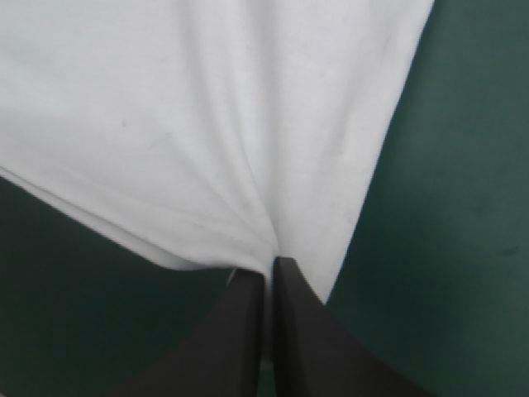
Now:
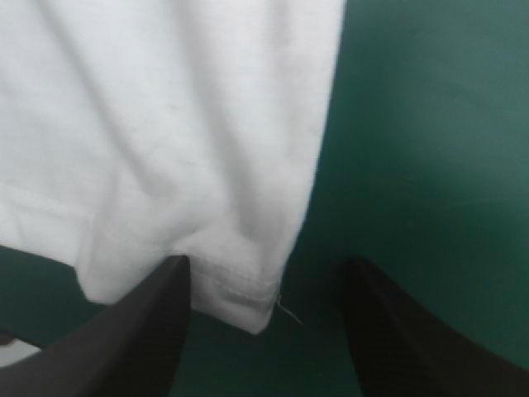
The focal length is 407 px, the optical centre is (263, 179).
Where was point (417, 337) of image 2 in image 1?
on the gripper
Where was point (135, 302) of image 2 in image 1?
on the gripper
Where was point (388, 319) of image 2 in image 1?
on the gripper
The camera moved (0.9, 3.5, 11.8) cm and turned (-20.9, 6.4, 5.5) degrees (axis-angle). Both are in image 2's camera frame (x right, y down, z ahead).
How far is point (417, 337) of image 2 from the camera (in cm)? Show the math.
Match in image 1: it moves with the camera, so can't triangulate
Estimated depth: about 7.9 cm
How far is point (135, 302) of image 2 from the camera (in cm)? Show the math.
Match in image 1: it moves with the camera, so can't triangulate
Estimated depth: about 9.1 cm
